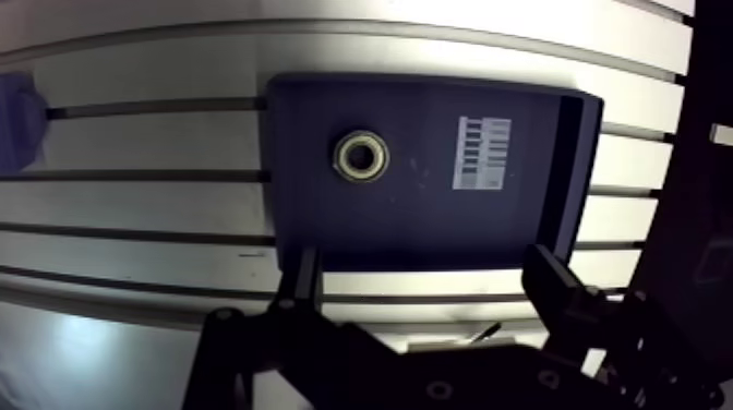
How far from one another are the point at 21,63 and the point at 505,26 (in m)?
0.350

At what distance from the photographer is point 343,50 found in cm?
24.4

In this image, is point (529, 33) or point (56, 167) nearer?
point (529, 33)

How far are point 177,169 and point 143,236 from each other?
6.7 cm

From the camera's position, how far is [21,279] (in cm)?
31.7

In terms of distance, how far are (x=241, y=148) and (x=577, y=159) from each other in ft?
0.730

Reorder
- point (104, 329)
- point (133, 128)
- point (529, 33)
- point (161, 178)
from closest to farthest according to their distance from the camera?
point (529, 33) < point (133, 128) < point (161, 178) < point (104, 329)

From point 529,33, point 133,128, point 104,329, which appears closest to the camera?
point 529,33

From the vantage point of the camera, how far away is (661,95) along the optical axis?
252 millimetres

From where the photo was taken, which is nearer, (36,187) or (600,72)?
(600,72)

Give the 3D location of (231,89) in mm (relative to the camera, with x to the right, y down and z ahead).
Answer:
(-75, -76, 252)

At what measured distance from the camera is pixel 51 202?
0.926 ft

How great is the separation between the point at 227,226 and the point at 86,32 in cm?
17.6

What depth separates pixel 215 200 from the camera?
0.285 metres

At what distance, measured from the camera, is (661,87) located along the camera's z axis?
0.817 ft

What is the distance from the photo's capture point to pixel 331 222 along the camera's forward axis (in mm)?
285

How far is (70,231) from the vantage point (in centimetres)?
29.7

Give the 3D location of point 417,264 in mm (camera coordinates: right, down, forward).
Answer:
(45, 38, 282)

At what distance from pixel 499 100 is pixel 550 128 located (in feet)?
0.143

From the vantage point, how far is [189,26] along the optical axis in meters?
0.238

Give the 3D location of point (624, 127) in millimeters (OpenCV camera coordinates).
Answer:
(212, -64, 269)

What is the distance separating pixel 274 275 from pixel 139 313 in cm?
13.5

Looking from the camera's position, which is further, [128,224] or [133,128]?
[128,224]
